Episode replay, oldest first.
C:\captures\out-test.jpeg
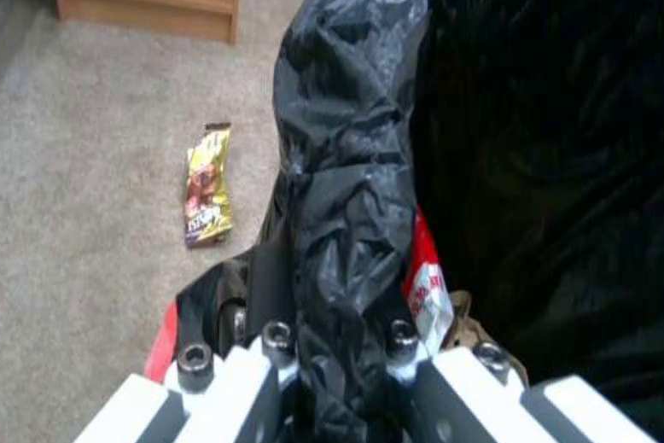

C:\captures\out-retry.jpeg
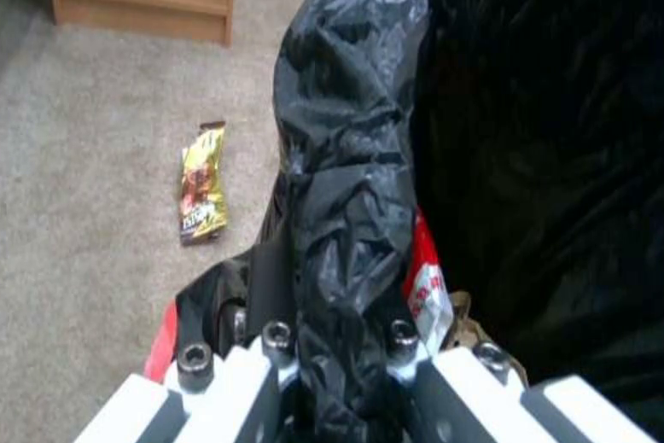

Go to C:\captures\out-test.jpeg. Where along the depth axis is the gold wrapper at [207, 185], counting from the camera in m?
0.679

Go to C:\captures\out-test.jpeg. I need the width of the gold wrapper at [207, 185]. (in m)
0.069

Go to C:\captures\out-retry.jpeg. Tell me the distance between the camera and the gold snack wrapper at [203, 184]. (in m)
0.682

